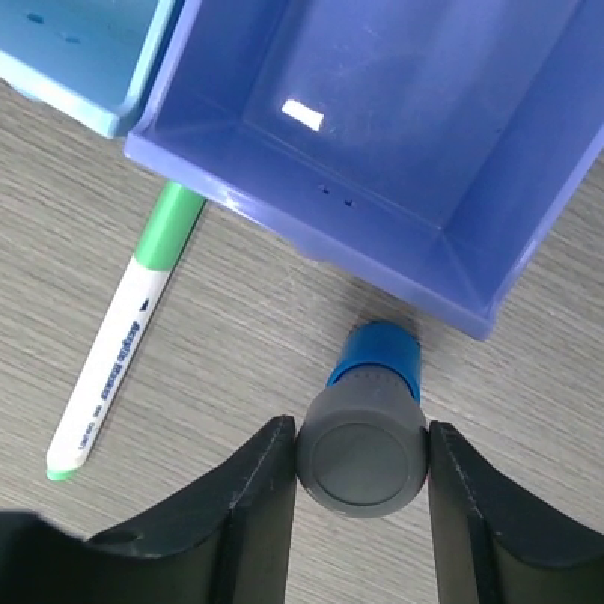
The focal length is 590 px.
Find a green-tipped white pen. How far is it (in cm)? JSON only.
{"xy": [179, 207], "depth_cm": 17.5}
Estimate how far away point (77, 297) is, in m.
0.197
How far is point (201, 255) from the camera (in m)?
0.189
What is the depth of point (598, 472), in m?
0.211
